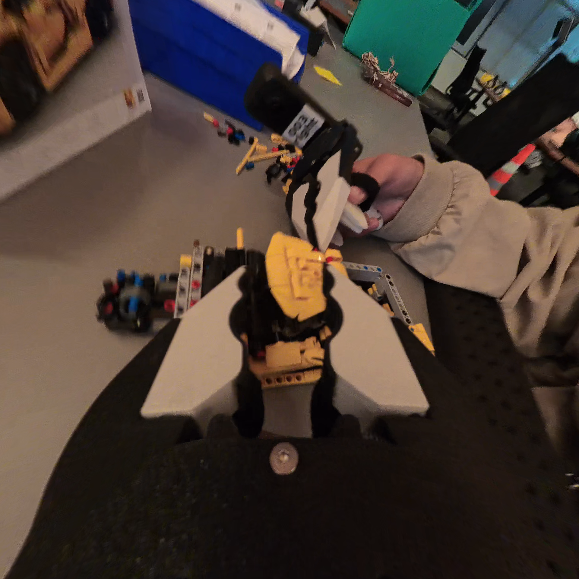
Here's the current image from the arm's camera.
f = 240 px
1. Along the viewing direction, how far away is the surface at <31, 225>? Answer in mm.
Close to 184 millimeters.
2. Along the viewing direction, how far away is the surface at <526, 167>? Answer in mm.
Close to 2885 millimeters.
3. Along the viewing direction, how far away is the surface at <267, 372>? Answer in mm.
Close to 164 millimeters.
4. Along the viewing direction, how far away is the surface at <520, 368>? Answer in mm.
Close to 268 millimeters.
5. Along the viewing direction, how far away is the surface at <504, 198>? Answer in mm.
Close to 3080 millimeters.
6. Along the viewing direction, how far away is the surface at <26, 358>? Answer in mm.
Close to 145 millimeters.
